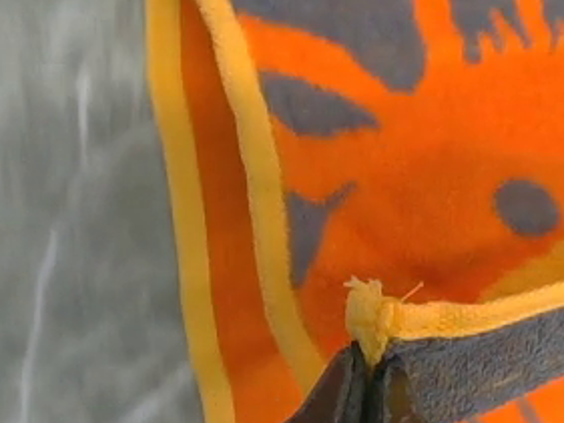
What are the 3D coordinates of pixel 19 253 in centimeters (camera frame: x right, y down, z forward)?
(-7.5, 1.3, 24.1)

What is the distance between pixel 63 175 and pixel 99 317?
0.146 ft

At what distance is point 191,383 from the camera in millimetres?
265

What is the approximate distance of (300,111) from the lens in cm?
25.4

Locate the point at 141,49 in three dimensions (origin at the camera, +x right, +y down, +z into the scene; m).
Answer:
(-0.041, -0.048, 0.250)

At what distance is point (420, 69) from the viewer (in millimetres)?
274

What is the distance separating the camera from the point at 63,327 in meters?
0.25

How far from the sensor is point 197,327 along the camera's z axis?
263 mm

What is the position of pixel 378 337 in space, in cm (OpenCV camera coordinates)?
(1.7, 2.3, 14.0)

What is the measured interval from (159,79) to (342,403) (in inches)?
6.39

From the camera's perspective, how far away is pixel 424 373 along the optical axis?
5.87 inches

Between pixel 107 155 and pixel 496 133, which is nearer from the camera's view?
pixel 107 155

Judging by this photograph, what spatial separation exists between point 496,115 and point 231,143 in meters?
0.10

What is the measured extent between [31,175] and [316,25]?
0.326 feet

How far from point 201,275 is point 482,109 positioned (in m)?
0.12

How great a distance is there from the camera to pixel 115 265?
0.25 meters

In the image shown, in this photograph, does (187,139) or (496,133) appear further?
(496,133)

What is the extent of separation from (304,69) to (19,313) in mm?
114

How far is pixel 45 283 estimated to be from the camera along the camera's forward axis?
0.24 metres

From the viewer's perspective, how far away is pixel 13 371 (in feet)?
0.80
